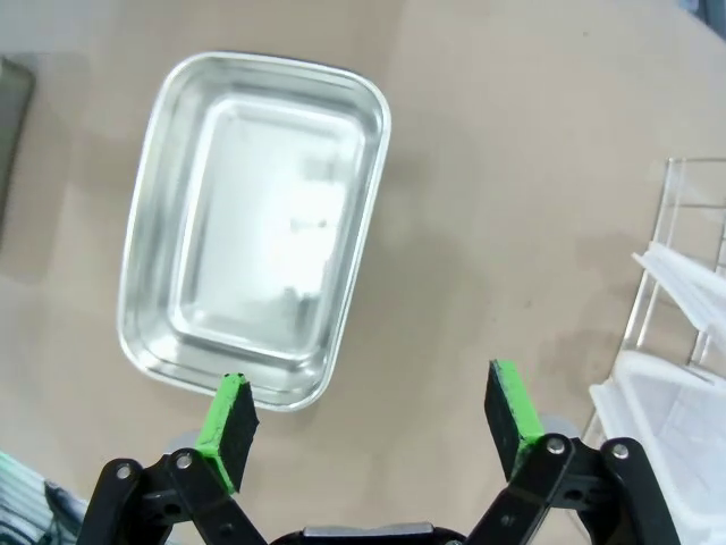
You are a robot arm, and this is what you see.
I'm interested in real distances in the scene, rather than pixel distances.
the spot at pixel (621,162) to the spot at pixel (292,236) straight line: 241 mm.
the spot at pixel (453,333) to the spot at pixel (178,413) straight line: 207 mm.
the spot at pixel (576,419) to the spot at pixel (266,181) straight line: 290 mm.
the spot at pixel (266,181) camera depth: 252 mm.
